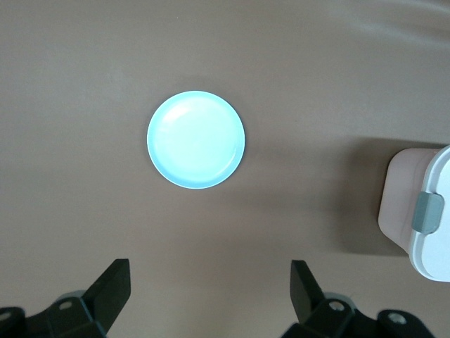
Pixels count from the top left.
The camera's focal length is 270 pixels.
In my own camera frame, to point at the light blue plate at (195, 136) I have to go up.
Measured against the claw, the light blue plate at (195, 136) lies left.
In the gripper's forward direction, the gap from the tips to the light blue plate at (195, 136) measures thirty-eight centimetres.
